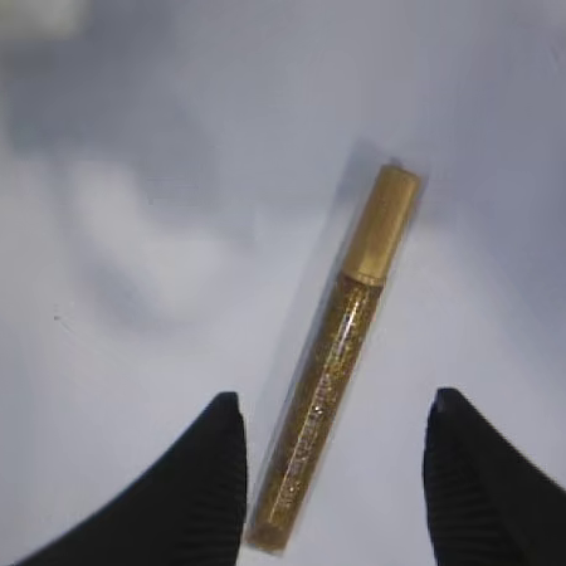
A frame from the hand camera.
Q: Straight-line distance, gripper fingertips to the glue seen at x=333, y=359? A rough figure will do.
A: 0.06 m from the fingertips.
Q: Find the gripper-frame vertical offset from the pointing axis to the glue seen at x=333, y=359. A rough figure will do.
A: Go 0.02 m down.
